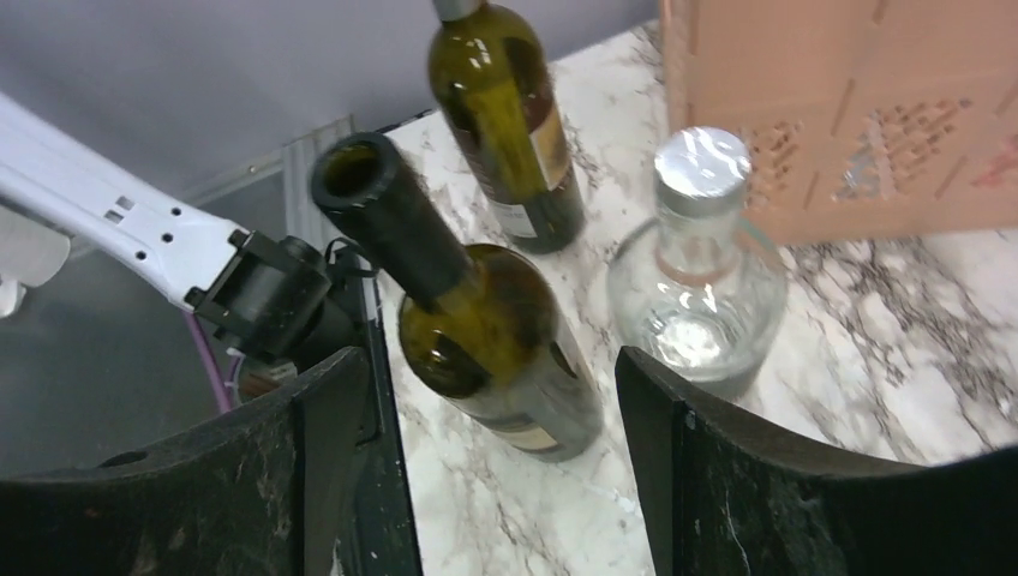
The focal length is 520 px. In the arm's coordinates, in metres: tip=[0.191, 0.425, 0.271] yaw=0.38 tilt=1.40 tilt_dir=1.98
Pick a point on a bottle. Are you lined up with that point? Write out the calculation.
Bottle: at (485, 336)
Where the gripper would land if it went straight down: (588, 496)
Gap right in the image ≈ -0.017 m
Gap up in the image ≈ 0.030 m
Image right, in the arm's axes = (cos(yaw), sin(yaw)) = (cos(0.38), sin(0.38)) = (0.929, 0.371)
Image up, in the arm's axes = (-sin(yaw), cos(yaw)) = (-0.371, 0.929)
Move = gap right × image right + gap up × image up = -0.017 × (0.929, 0.371) + 0.030 × (-0.371, 0.929) = (-0.027, 0.022) m
Target = tip + move = (0.191, 0.425) + (-0.027, 0.022) = (0.164, 0.447) m
Distance to move = √((-0.027)² + 0.022²) = 0.035 m
Lined up (within 0.02 m)? 0.035 ≥ 0.02, so no
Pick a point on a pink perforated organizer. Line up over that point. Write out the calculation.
Pink perforated organizer: at (860, 87)
Where the gripper would land if it went straight down: (588, 496)
Gap right in the image ≈ 0.175 m
Gap up in the image ≈ 0.168 m
Image right, in the arm's axes = (cos(yaw), sin(yaw)) = (cos(0.38), sin(0.38)) = (0.929, 0.371)
Image up, in the arm's axes = (-sin(yaw), cos(yaw)) = (-0.371, 0.929)
Move = gap right × image right + gap up × image up = 0.175 × (0.929, 0.371) + 0.168 × (-0.371, 0.929) = (0.100, 0.221) m
Target = tip + move = (0.191, 0.425) + (0.100, 0.221) = (0.291, 0.646) m
Distance to move = √(0.100² + 0.221²) = 0.243 m
Lined up already (within 0.02 m)? 0.243 ≥ 0.02, so no
